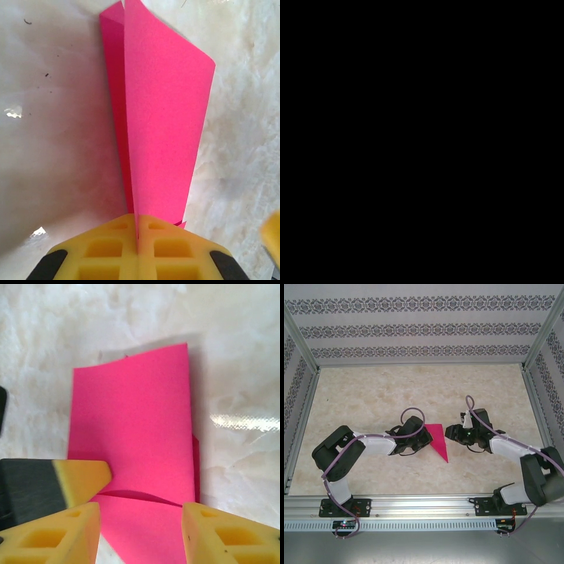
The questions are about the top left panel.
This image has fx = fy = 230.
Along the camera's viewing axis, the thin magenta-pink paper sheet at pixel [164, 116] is 12.7 cm out.
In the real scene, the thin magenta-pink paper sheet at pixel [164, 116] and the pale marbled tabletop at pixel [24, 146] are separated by 7.3 cm, point to point.
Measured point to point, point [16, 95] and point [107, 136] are 4.2 cm apart.
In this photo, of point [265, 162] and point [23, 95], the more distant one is point [265, 162].
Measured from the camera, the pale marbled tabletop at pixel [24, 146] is 8.0 cm away.
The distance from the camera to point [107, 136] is 10.5 cm.
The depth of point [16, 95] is 7.5 cm.
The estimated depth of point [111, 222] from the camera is 8.1 cm.
